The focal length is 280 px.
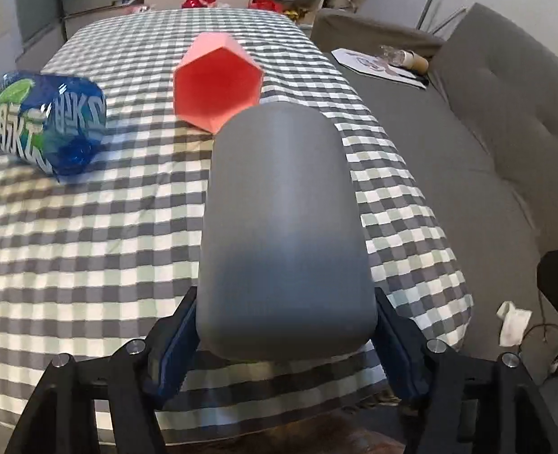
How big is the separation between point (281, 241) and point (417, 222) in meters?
0.14

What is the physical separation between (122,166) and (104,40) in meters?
0.29

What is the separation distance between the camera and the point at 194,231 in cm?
15.4

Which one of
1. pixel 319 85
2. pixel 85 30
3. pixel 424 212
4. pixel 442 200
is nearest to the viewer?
pixel 424 212

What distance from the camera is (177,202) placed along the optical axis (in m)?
0.16

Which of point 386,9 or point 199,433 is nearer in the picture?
point 199,433

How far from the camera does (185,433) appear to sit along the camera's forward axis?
9.6 cm

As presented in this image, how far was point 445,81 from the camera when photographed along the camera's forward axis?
0.82 meters

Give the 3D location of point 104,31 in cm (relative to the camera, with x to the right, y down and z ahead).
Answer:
(-28.3, -30.9, 29.5)

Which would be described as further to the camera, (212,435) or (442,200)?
(442,200)

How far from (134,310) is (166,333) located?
55 mm

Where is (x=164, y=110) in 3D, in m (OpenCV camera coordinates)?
(-0.096, -0.097, 0.204)

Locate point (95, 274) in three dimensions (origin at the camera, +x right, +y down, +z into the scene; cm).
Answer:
(-10.1, 2.6, 12.7)

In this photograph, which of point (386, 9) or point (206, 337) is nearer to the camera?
point (206, 337)

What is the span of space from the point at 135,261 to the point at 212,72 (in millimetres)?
129

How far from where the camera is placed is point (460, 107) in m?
0.77

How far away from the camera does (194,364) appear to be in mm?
115

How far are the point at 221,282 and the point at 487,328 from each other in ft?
1.66

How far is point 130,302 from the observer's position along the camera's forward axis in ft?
0.41

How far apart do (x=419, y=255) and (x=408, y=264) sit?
12mm

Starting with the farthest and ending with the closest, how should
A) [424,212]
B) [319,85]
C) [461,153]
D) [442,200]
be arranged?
[461,153] > [442,200] > [319,85] > [424,212]

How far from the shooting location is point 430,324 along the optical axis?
14.6 cm

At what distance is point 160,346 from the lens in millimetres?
75
